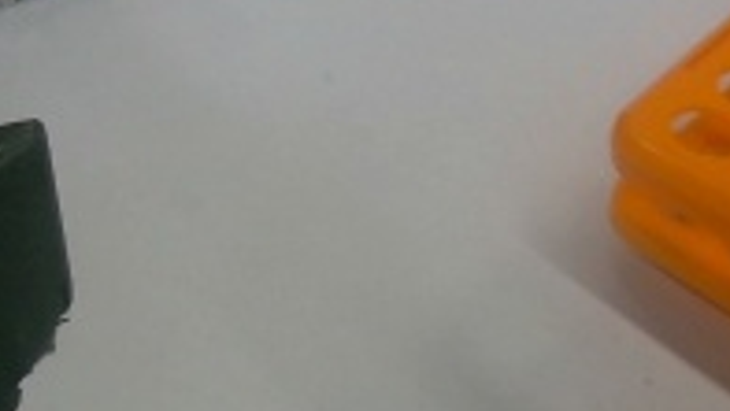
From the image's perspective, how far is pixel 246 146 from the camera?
0.281 metres

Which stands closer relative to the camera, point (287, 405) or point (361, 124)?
point (287, 405)

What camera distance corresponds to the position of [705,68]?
0.701 feet

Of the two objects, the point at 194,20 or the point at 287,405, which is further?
the point at 194,20

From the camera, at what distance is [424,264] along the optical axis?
241mm

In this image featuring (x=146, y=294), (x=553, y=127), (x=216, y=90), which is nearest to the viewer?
(x=146, y=294)

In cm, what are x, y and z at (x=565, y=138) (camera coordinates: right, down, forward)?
(6.8, -2.3, 26.9)

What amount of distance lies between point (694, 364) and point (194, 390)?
13.3 cm

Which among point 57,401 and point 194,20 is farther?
point 194,20

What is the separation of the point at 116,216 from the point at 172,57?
0.080m

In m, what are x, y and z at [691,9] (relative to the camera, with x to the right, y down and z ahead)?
(0.129, -0.077, 0.306)

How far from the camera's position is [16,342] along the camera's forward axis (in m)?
0.081

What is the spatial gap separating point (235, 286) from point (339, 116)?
3.01 inches

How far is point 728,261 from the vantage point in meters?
0.200

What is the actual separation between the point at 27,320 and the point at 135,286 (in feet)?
0.550

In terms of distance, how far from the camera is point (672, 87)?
0.210 m

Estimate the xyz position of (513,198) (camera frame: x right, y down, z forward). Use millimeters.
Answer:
(47, -3, 254)

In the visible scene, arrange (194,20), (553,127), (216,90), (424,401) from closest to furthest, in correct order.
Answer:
(424,401)
(553,127)
(216,90)
(194,20)

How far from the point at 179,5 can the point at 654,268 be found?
0.219 m

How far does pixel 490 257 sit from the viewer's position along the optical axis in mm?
240

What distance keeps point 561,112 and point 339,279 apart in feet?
0.327

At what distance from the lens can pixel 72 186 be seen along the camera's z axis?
0.907 feet

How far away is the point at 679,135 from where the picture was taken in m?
0.203
